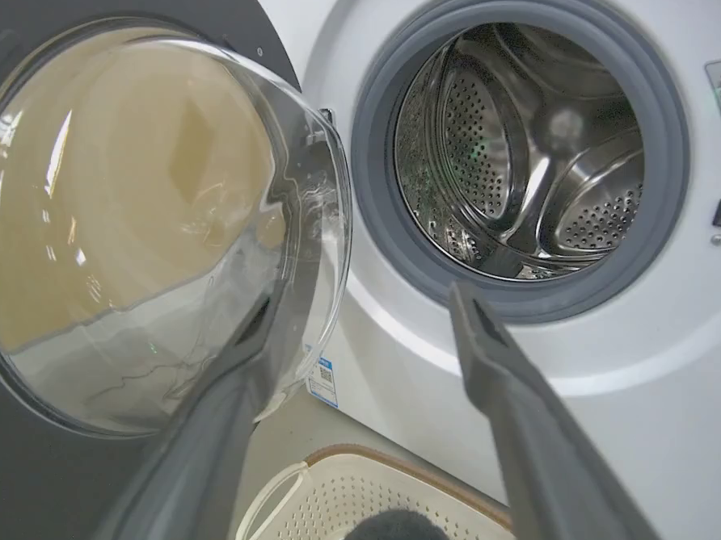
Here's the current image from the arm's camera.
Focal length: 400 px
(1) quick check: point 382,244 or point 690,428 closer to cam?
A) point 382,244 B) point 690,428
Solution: B) point 690,428
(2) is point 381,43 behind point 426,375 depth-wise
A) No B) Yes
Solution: A) No
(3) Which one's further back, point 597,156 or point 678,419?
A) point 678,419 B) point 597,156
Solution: B) point 597,156
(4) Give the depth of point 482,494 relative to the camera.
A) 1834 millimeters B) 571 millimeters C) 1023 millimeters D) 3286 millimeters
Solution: B) 571 millimeters
